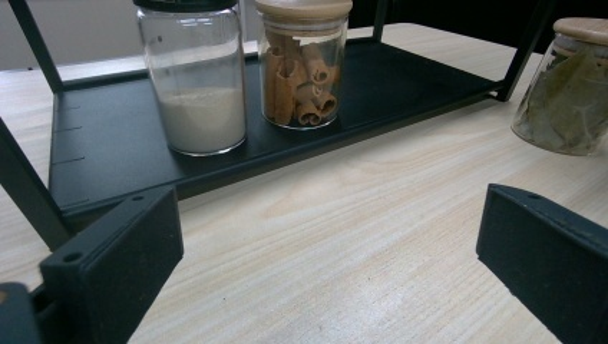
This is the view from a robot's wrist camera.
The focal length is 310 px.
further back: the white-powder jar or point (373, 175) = point (373, 175)
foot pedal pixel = can't see any foot pedal
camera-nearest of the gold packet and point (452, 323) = no gold packet in view
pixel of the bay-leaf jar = (567, 89)
